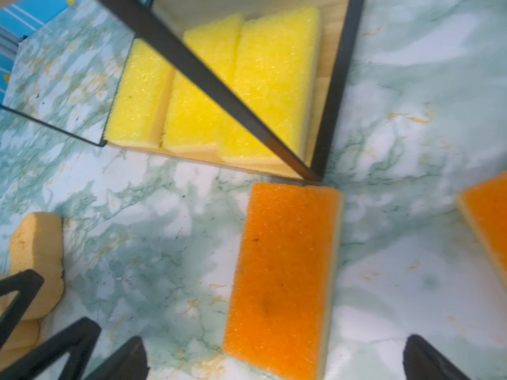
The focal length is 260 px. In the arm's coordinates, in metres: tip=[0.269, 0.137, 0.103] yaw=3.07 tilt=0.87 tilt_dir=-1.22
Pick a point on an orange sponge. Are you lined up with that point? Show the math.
Orange sponge: at (280, 305)
Going straight down, the gripper lands at: (330, 321)
Error right in the image: about -0.031 m
Error up in the image: about 0.009 m
Image right, in the arm's axes = (cos(yaw), sin(yaw)) = (cos(3.07), sin(3.07)) = (-0.997, 0.072)
Image up, in the arm's axes = (-sin(yaw), cos(yaw)) = (-0.072, -0.997)
Move = error right * image right + error up * image up = -0.031 * (-0.997, 0.072) + 0.009 * (-0.072, -0.997) = (0.030, -0.011) m
Target = tip + move = (0.269, 0.137) + (0.030, -0.011) = (0.299, 0.126) m
Length of the move = sqrt(0.030^2 + (-0.011)^2) = 0.032 m
Lined up (within 0.02 m)? 0.032 >= 0.02, so no
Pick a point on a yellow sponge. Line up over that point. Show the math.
Yellow sponge: at (196, 119)
Going straight down, the gripper lands at: (330, 321)
Error right in the image: about -0.101 m
Error up in the image: about 0.152 m
Image right, in the arm's axes = (cos(yaw), sin(yaw)) = (cos(3.07), sin(3.07)) = (-0.997, 0.072)
Image up, in the arm's axes = (-sin(yaw), cos(yaw)) = (-0.072, -0.997)
Move = error right * image right + error up * image up = -0.101 * (-0.997, 0.072) + 0.152 * (-0.072, -0.997) = (0.090, -0.159) m
Target = tip + move = (0.269, 0.137) + (0.090, -0.159) = (0.359, -0.022) m
Length of the move = sqrt(0.090^2 + (-0.159)^2) = 0.183 m
Lined up before the move (within 0.02 m)? 0.183 >= 0.02, so no
